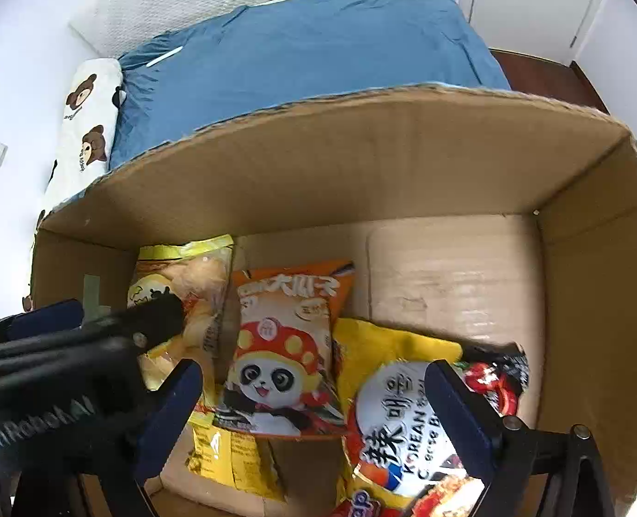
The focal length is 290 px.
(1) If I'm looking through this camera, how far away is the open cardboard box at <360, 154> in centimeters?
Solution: roughly 9.9cm
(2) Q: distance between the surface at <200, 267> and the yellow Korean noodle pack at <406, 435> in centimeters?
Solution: roughly 16.2cm
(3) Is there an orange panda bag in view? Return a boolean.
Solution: true
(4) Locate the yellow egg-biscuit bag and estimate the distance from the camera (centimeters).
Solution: <189, 288>, 17.6cm
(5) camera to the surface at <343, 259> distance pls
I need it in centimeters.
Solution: roughly 16.9cm
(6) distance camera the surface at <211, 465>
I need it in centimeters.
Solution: roughly 15.6cm
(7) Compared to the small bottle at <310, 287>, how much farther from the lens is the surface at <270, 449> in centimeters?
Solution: not in this picture
